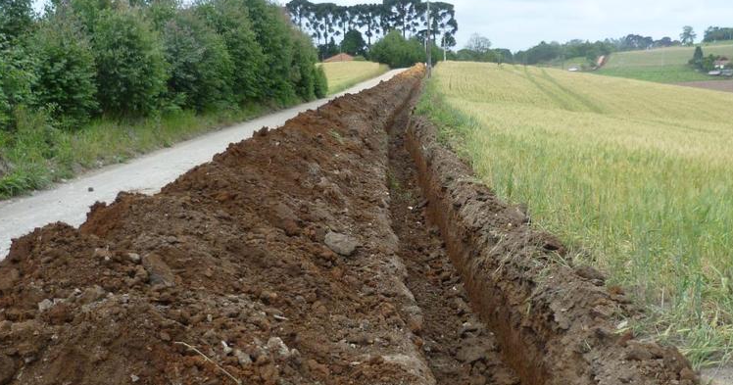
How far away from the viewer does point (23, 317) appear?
11.8 feet

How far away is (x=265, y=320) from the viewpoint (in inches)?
165

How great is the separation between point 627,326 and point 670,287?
0.53 metres

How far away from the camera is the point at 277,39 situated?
93.0 ft

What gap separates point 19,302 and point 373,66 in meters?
76.6

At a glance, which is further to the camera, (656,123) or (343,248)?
(656,123)

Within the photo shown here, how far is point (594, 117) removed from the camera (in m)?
28.4

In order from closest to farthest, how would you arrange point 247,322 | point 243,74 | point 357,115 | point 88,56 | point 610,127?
point 247,322
point 88,56
point 357,115
point 610,127
point 243,74

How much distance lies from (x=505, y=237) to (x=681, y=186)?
1982mm

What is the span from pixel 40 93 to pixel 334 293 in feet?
33.1

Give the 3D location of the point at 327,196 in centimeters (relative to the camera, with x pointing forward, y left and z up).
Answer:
(803, 43, -4)

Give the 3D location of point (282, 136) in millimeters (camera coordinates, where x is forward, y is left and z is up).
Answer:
(10157, 1170, 783)

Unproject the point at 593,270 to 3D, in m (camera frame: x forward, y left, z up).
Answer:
(4.87, -1.57, -0.54)

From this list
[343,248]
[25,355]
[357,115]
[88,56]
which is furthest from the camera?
[357,115]

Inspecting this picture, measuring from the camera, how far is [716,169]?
337 inches

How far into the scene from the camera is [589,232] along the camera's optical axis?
217 inches

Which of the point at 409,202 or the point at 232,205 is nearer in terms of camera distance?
the point at 232,205

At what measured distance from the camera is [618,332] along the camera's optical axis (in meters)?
3.96

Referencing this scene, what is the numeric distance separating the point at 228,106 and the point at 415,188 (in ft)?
39.8

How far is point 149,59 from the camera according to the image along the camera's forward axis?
16.8 m

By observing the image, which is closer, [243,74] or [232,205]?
[232,205]

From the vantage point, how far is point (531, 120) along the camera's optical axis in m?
19.7

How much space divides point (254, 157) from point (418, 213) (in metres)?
2.75
